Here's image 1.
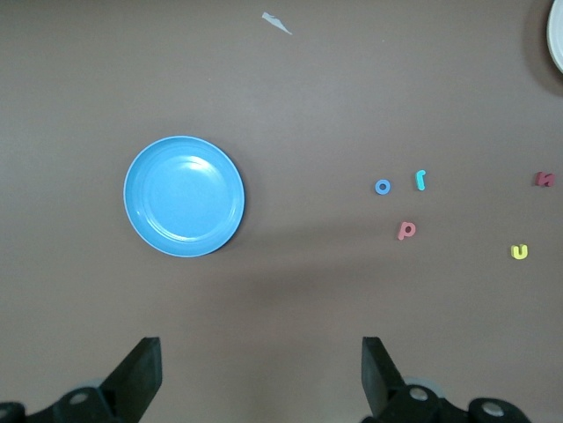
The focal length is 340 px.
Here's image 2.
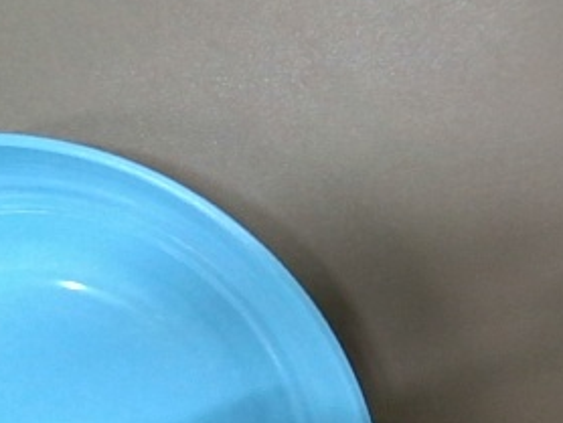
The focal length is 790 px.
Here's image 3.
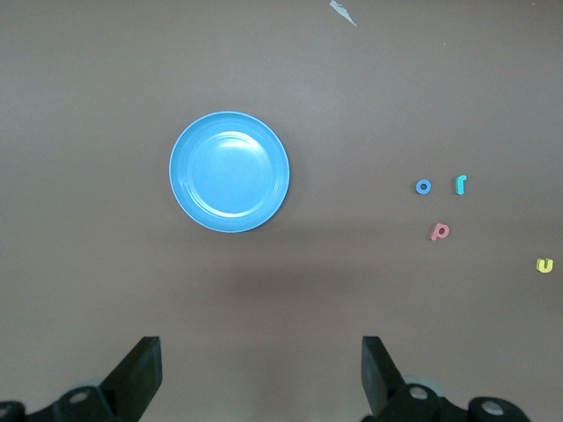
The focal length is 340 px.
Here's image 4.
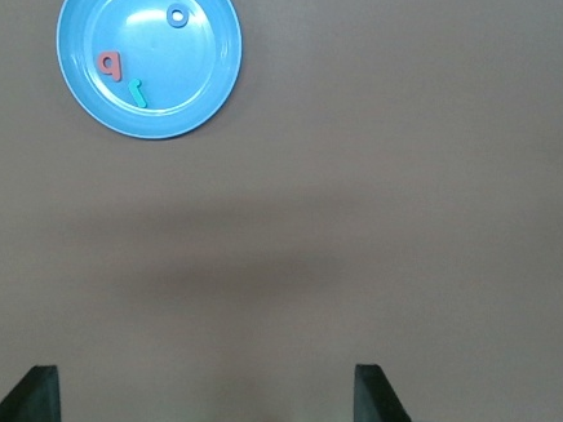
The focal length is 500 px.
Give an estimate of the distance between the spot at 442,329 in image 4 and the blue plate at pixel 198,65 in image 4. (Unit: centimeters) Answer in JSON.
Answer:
{"value_cm": 45.4}
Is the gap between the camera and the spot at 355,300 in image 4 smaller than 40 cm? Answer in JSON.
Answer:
{"value": false}
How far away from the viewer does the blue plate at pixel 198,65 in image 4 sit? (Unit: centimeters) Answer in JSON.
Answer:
{"value_cm": 54.6}
